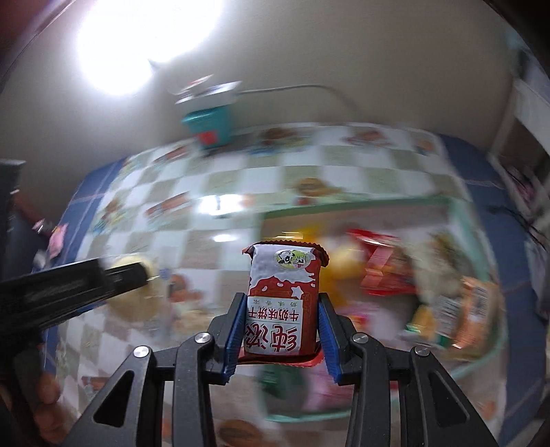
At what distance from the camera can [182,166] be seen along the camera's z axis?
38.5 centimetres

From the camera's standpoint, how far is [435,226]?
0.804 ft

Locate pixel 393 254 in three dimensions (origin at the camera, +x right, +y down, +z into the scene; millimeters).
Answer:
(112, 12, 184)

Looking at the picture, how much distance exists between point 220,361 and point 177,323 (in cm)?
20.0

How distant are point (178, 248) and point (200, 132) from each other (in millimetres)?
239

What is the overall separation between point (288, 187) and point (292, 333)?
0.821ft

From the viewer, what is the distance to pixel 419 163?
0.311 m

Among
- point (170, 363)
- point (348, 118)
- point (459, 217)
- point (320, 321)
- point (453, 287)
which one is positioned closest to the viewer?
point (170, 363)

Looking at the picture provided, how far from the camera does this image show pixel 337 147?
1.151ft

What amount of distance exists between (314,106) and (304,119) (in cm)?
3.8

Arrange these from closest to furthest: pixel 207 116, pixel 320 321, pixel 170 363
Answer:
pixel 170 363 < pixel 320 321 < pixel 207 116

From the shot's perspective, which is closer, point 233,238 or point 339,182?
point 233,238

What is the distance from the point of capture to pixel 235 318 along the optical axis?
0.091m

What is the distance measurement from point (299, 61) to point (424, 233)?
0.371m

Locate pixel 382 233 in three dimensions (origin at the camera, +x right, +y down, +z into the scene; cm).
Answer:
(13.5, -1.2, 25.2)

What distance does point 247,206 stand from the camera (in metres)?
0.304

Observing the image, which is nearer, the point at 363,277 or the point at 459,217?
the point at 363,277

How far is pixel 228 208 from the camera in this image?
0.307 meters

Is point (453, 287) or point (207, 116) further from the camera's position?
point (207, 116)

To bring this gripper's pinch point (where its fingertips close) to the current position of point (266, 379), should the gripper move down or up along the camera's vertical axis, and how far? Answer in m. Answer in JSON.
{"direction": "down", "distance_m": 0.080}

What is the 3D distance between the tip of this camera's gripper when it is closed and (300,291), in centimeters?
2.7

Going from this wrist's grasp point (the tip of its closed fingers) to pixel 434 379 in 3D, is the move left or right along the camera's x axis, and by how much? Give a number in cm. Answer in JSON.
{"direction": "right", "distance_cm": 5.4}

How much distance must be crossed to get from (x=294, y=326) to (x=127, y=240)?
1.147 feet

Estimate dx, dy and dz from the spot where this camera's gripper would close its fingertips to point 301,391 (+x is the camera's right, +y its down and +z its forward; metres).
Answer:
(0.021, 0.104, 0.034)

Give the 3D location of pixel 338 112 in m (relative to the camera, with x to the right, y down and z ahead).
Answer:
(0.128, -0.278, 0.379)

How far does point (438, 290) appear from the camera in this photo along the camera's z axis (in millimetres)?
175

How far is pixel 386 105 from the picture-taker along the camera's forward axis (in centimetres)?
34.3
